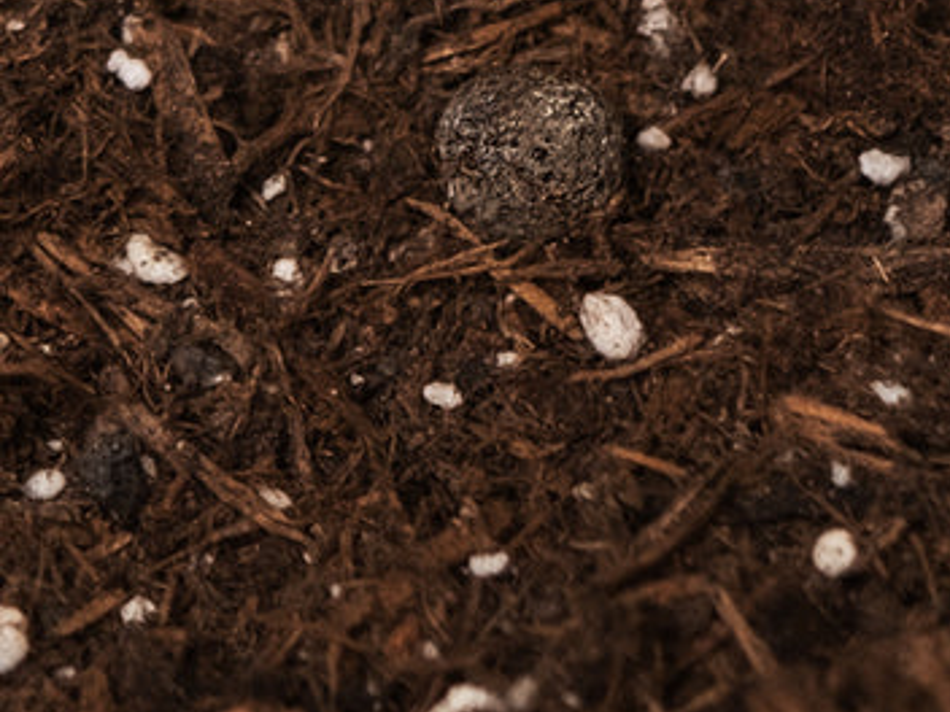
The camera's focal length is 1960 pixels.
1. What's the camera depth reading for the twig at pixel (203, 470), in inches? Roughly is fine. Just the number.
5
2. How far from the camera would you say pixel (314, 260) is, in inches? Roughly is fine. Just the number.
6
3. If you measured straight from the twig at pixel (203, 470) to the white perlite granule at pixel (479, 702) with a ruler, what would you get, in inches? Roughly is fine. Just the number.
1
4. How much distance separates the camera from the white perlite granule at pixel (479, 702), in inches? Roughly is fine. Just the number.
5
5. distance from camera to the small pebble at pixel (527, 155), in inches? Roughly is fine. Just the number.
6
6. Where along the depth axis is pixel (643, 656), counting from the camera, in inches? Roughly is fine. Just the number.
5
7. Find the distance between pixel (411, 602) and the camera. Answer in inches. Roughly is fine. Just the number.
5
